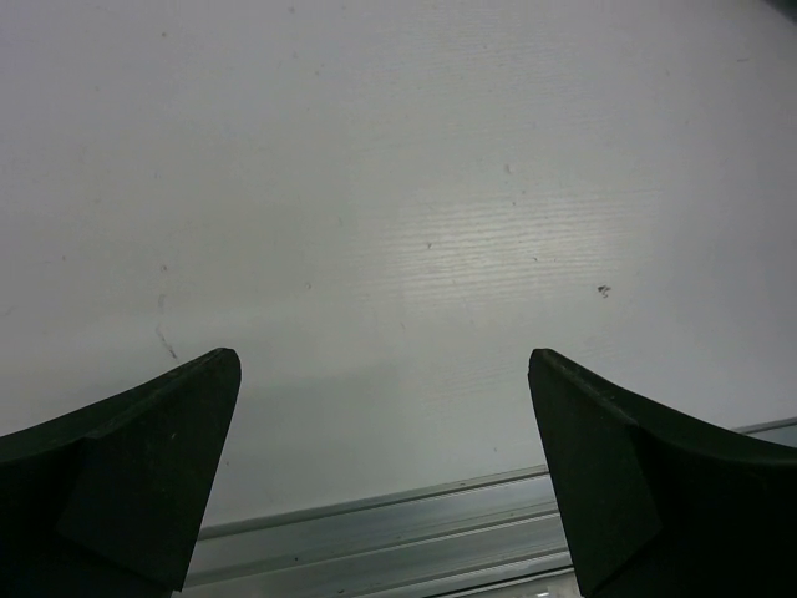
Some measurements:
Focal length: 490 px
State the lateral offset of the aluminium rail @ (399,536) with respect to the gripper tips. Roughly is fine. Spell it out. -> Four millimetres right.
